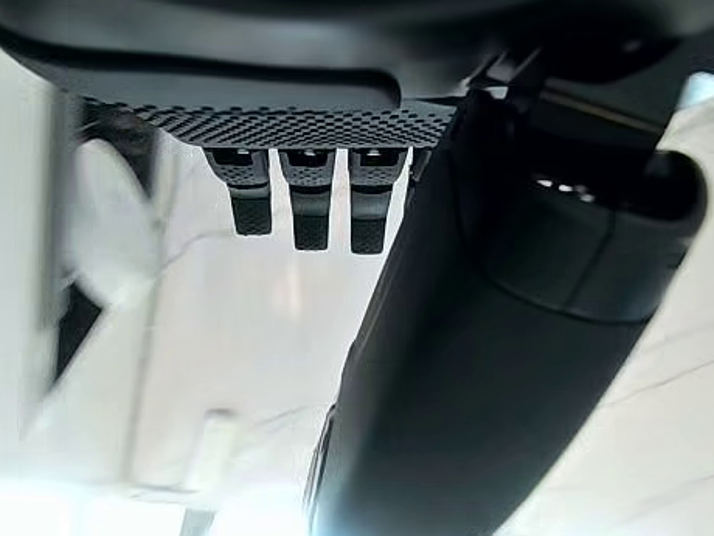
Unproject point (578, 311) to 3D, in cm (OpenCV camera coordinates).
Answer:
(2.5, 0.5, 5.5)

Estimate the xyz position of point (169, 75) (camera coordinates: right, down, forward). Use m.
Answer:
(-0.024, -0.025, 0.060)

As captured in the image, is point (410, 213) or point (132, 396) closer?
point (410, 213)

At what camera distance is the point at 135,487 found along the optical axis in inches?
40.71

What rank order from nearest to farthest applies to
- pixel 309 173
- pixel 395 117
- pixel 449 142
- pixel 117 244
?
pixel 449 142, pixel 395 117, pixel 309 173, pixel 117 244

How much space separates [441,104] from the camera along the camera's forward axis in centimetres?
7.3

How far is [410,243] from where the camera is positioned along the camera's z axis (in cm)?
6.3

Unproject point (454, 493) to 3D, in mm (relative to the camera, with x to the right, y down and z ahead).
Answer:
(15, 35, 75)

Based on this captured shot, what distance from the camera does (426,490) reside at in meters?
0.076

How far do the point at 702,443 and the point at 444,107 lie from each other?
3.920 ft

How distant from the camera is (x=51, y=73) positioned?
6.0 centimetres

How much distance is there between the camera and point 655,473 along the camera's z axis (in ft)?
3.345

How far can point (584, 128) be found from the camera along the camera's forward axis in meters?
0.053

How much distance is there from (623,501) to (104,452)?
1055mm

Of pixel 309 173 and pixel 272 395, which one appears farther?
pixel 272 395

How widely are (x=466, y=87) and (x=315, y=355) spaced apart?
88.5 centimetres

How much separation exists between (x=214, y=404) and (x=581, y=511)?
81.4 cm

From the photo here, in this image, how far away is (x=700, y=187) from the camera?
0.175 feet

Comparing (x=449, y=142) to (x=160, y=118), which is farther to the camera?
(x=160, y=118)

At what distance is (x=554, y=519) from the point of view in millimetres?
1071

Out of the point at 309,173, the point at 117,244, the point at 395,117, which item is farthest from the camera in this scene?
the point at 117,244

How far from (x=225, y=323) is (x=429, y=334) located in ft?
2.803

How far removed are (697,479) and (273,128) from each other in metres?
1.270
